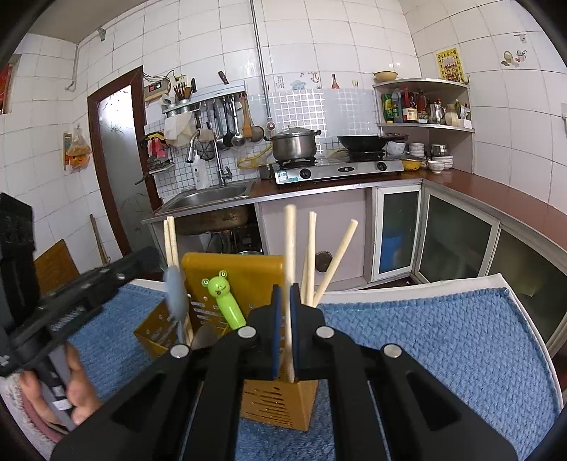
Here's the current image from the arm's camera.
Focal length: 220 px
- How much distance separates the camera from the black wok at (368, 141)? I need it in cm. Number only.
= 105.3
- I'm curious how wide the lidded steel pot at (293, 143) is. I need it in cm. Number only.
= 23.0
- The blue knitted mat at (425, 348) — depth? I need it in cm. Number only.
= 21.7
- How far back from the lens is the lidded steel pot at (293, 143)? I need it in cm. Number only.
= 106.1
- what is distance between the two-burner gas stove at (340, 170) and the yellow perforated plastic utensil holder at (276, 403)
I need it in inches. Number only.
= 40.8
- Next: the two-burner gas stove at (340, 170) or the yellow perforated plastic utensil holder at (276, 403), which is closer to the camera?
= yellow perforated plastic utensil holder
